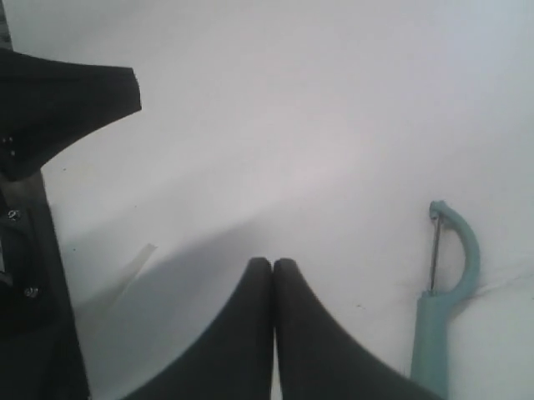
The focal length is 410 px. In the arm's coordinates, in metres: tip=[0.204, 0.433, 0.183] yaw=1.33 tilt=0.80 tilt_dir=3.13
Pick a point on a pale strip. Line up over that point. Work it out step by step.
Pale strip: at (138, 259)
Spot straight below the gripper: (321, 339)
Offset right in the image ~ -0.144 m
Offset up in the image ~ 0.061 m
Image right, in the arm's axes = (cos(yaw), sin(yaw)) = (cos(1.33), sin(1.33)) = (0.238, 0.971)
Image up, in the arm's axes = (-sin(yaw), cos(yaw)) = (-0.971, 0.238)
Move = offset right * image right + offset up * image up = -0.144 * (0.238, 0.971) + 0.061 * (-0.971, 0.238) = (-0.094, -0.125) m
Target = tip + move = (0.204, 0.433) + (-0.094, -0.125) = (0.110, 0.308) m
Distance to move = sqrt((-0.094)**2 + (-0.125)**2) = 0.156 m
Lined up already (within 0.02 m)? 0.156 >= 0.02, so no
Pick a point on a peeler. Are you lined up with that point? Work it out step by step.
Peeler: at (442, 317)
Spot straight below the gripper: (321, 339)
Offset right in the image ~ 0.077 m
Offset up in the image ~ 0.012 m
Image right, in the arm's axes = (cos(yaw), sin(yaw)) = (cos(1.33), sin(1.33)) = (0.238, 0.971)
Image up, in the arm's axes = (-sin(yaw), cos(yaw)) = (-0.971, 0.238)
Move = offset right * image right + offset up * image up = 0.077 * (0.238, 0.971) + 0.012 * (-0.971, 0.238) = (0.007, 0.078) m
Target = tip + move = (0.204, 0.433) + (0.007, 0.078) = (0.211, 0.511) m
Distance to move = sqrt(0.007**2 + 0.078**2) = 0.078 m
Lined up (within 0.02 m)? 0.078 >= 0.02, so no
